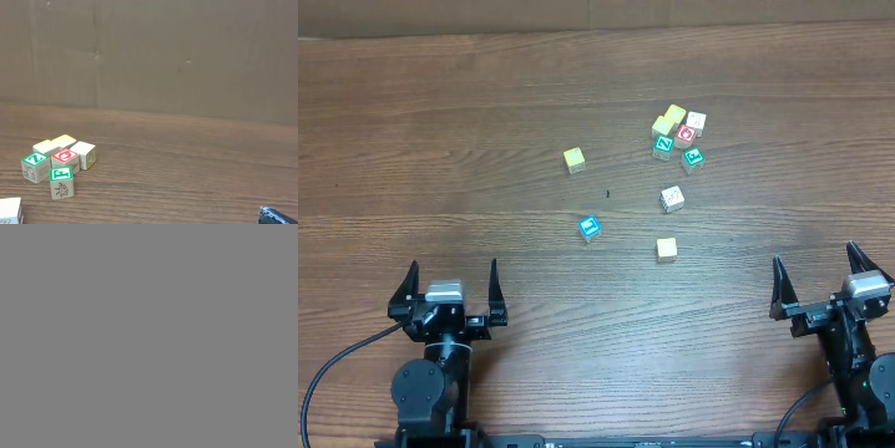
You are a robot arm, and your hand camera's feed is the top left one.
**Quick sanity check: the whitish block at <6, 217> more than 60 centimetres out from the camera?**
no

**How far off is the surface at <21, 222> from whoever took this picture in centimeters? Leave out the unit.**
31.7

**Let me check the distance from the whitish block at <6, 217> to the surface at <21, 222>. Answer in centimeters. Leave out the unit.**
2.8

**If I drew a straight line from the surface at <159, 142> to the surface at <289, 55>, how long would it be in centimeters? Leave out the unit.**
30.3

